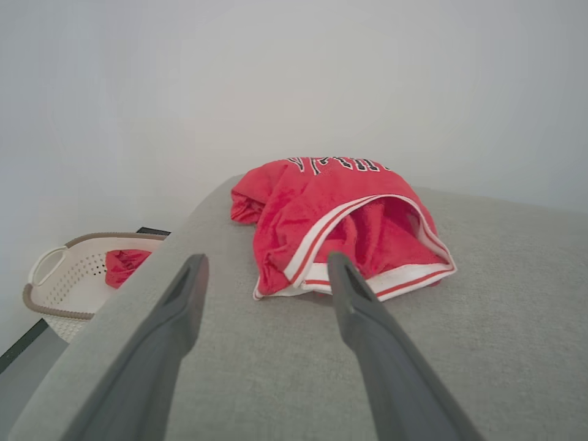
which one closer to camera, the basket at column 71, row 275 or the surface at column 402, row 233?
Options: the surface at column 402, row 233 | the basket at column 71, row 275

the surface at column 402, row 233

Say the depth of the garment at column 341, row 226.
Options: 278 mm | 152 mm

278 mm

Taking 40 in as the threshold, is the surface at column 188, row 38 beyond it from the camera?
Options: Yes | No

No

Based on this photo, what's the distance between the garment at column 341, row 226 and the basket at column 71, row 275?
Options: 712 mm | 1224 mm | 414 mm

712 mm

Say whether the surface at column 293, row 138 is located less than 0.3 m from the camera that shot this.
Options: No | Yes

No

